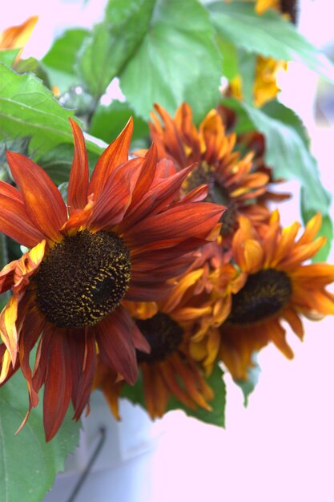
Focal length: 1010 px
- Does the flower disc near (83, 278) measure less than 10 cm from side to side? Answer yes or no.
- Yes
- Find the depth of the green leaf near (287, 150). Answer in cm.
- ~74.4 cm
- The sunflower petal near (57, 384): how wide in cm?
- ~1.4 cm
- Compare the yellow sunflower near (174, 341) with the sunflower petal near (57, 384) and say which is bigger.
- The yellow sunflower
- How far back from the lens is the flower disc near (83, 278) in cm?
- ~53.0 cm
